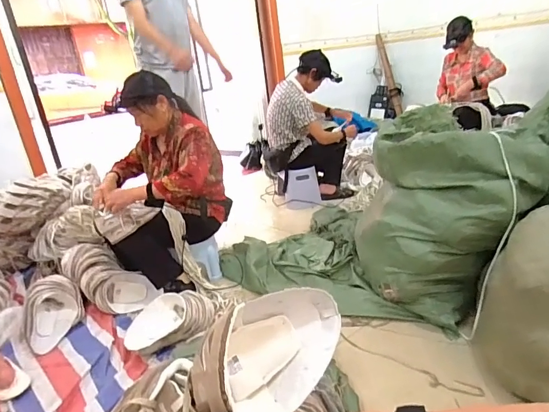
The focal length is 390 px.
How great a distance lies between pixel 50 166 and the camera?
255.1 cm

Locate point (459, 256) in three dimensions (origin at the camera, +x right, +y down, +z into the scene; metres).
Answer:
(0.562, 0.154, 1.188)

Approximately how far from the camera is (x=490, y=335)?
1074 millimetres

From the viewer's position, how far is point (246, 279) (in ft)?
5.65

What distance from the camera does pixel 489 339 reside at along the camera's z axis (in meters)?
1.08

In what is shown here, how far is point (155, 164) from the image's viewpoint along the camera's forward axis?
1.73 metres

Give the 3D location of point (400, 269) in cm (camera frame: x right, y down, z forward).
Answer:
(43.1, 21.6, 133.2)

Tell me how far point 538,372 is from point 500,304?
173 millimetres

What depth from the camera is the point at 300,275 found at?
1.76m

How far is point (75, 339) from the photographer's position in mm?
1513

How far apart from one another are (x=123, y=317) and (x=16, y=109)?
157.4 cm

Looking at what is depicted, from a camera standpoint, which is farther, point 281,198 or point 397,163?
point 281,198

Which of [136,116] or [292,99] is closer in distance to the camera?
[136,116]

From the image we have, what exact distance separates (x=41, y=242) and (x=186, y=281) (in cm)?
78.0

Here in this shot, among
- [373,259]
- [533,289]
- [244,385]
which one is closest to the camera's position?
[244,385]

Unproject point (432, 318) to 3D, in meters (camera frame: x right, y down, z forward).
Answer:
(0.529, 0.375, 1.306)

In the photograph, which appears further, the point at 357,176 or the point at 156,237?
the point at 357,176

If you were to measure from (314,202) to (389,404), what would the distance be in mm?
1573

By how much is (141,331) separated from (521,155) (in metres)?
1.36

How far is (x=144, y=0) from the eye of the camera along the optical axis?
2144 millimetres

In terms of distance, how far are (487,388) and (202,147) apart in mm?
1242

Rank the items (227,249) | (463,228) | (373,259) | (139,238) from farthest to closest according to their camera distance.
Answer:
(227,249) > (139,238) > (373,259) > (463,228)

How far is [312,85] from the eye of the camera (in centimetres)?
248.4
